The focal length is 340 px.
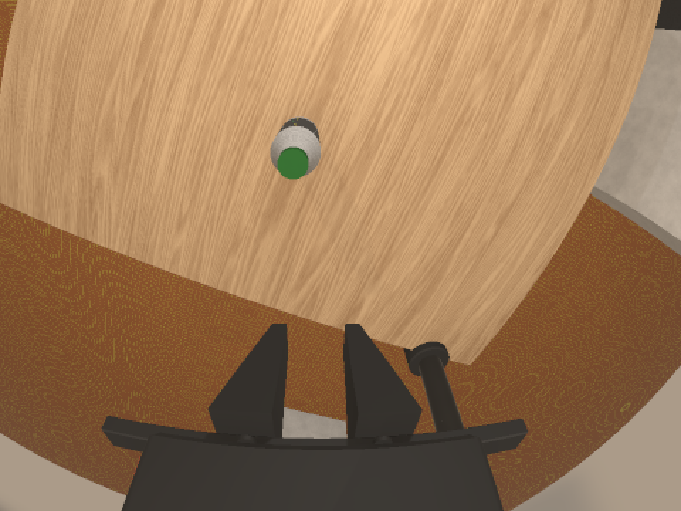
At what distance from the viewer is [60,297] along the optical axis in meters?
1.417

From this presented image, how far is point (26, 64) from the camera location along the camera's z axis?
0.341 m

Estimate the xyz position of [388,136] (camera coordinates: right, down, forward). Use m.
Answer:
(0.072, -0.172, 0.479)

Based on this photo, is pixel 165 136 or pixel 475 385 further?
pixel 475 385

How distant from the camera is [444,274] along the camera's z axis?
0.602 metres

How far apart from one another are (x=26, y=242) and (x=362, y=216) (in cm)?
178.8

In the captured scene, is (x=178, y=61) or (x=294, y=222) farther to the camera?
(x=294, y=222)

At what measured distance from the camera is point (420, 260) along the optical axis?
1.916ft

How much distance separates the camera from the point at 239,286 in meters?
0.584

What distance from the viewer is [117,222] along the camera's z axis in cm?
50.5

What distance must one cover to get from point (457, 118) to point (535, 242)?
28.6 cm

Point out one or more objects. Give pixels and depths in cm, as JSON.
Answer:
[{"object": "bottle", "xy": [292, 156], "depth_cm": 31.1}]

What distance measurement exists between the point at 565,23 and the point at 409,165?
38.2 centimetres

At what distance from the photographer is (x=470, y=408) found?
203.5cm

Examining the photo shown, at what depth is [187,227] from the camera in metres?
0.523

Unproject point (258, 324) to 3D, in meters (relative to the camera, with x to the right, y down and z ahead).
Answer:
(-0.379, 0.325, 1.558)

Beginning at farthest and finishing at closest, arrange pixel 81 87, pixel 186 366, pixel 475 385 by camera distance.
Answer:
pixel 475 385 > pixel 186 366 > pixel 81 87

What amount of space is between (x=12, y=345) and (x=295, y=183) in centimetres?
263.1
